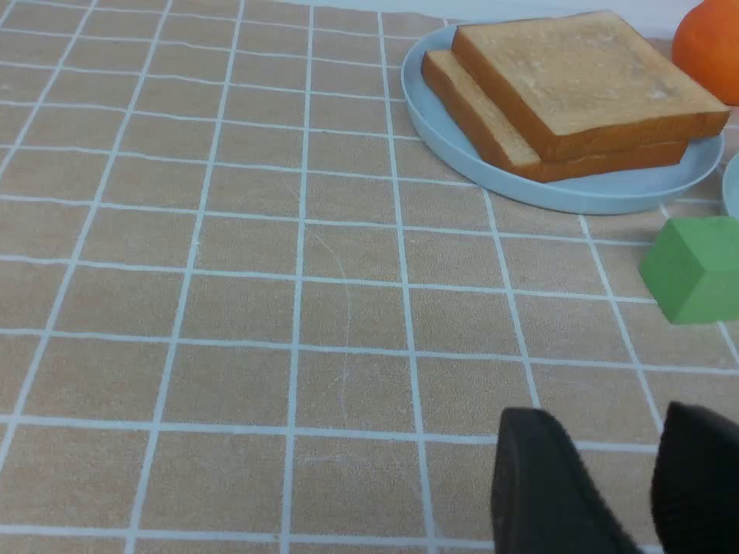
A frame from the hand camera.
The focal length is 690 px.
Seen from the camera, the spot at (561, 417) lies at a depth of 27.3 centimeters.
Of the spot at (248, 139) and the spot at (412, 399), the one in front from the camera's view is the spot at (412, 399).
For the spot at (488, 294) versus the spot at (88, 522), the deeper object is the spot at (488, 294).
Taking depth into account, the spot at (257, 382) and the spot at (412, 399) are 6.0 centimeters apart.
Measured point to point, the spot at (88, 522) and the spot at (248, 139) are 21.8 centimeters apart.
The spot at (444, 432) has a depth from the camera of 26.0 centimeters.
The camera depth at the spot at (257, 382) is 26.3 centimeters.
